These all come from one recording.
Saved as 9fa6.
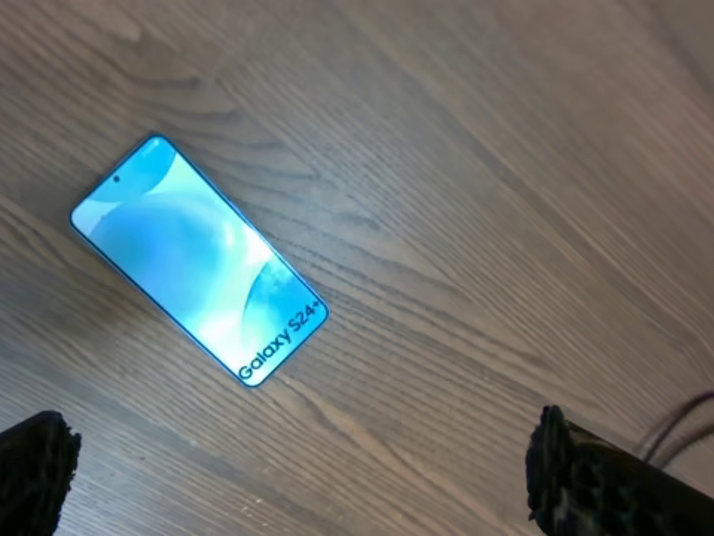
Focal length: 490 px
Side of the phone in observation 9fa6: left.
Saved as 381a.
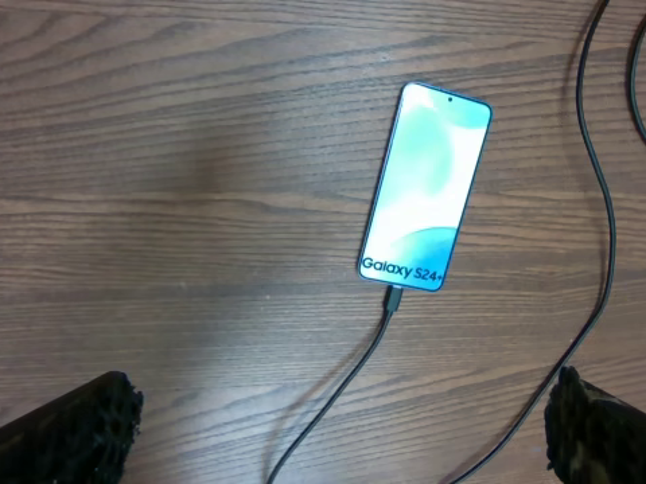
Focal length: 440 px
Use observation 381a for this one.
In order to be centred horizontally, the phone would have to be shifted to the left.
